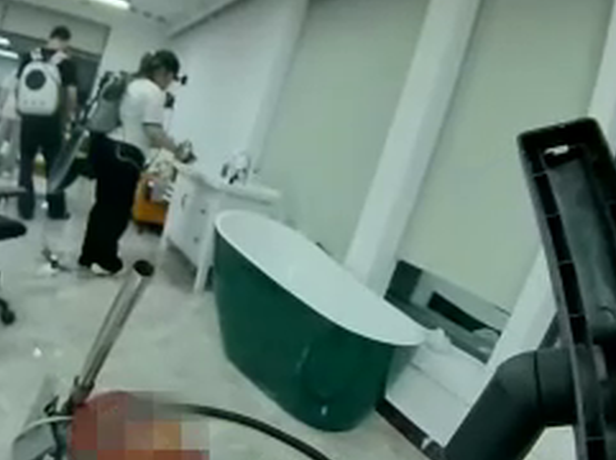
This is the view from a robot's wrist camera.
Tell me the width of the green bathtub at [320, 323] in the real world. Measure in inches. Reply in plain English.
From the image, the width of the green bathtub at [320, 323] is estimated at 38.1 in.

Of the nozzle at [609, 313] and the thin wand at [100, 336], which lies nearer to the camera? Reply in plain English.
Between the nozzle at [609, 313] and the thin wand at [100, 336], the lens is nearest to the nozzle.

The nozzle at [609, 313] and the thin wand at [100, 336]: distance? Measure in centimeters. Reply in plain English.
The Euclidean distance from the nozzle at [609, 313] to the thin wand at [100, 336] measures 62.0 cm.

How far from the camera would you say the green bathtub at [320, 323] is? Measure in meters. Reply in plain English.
From where the picture was taken, the green bathtub at [320, 323] is about 1.473 m away.

